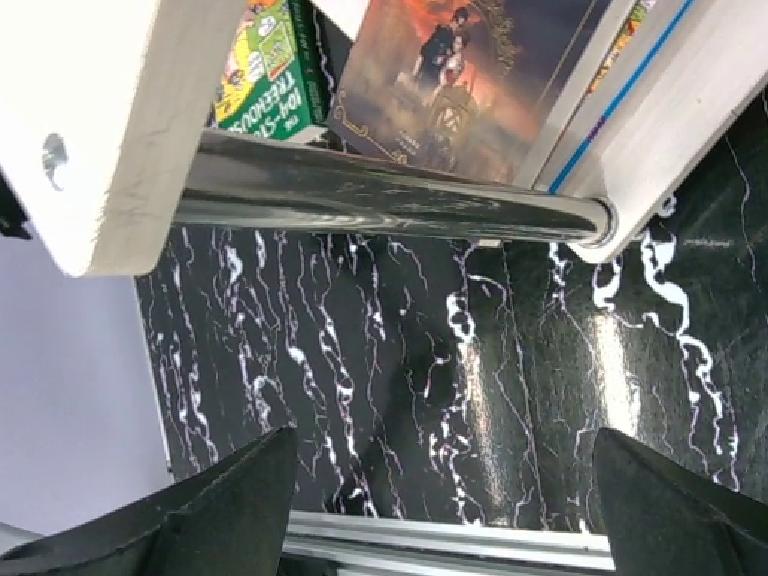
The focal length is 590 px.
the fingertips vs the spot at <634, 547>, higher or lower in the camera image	higher
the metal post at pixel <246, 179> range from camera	15.2cm
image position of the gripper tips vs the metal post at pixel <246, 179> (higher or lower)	lower
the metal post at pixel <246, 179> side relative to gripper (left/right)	left
